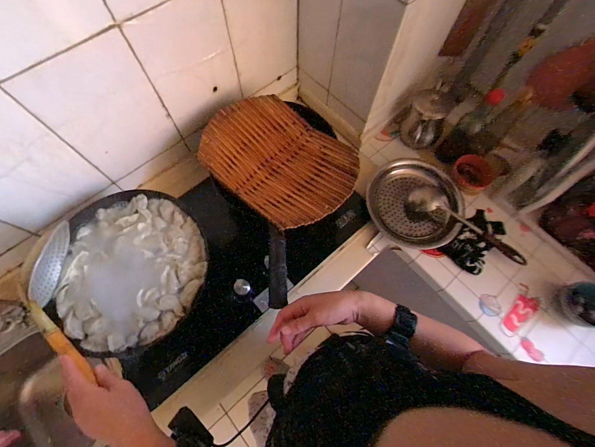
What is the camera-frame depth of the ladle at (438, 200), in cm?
75.3
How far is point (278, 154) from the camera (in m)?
0.648
